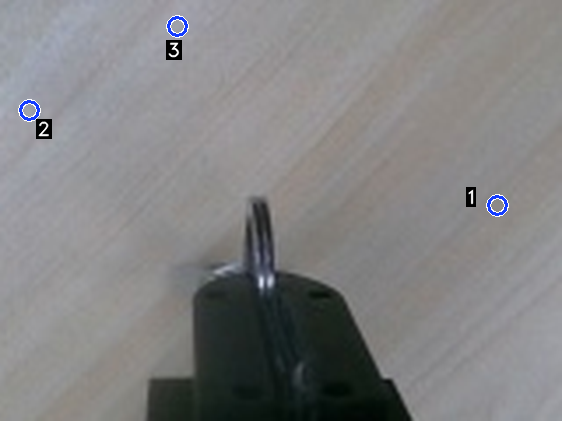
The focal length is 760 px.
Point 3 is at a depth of 17.0 centimetres.
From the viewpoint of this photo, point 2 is 16.3 centimetres away.
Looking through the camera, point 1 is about 18.6 centimetres away.
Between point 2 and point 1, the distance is 10.9 centimetres.
